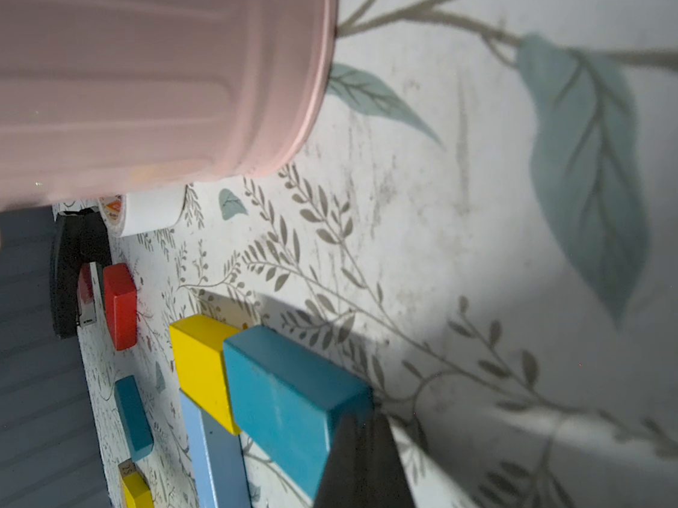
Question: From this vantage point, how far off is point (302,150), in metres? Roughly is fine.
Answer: Around 0.11 m.

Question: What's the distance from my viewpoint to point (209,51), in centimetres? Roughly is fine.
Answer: I'd estimate 8 cm.

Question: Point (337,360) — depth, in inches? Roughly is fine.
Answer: Maybe 5 in.

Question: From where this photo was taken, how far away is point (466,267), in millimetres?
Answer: It's 76 mm away.

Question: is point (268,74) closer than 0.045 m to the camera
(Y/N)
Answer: N.

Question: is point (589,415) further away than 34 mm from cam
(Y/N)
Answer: Y.

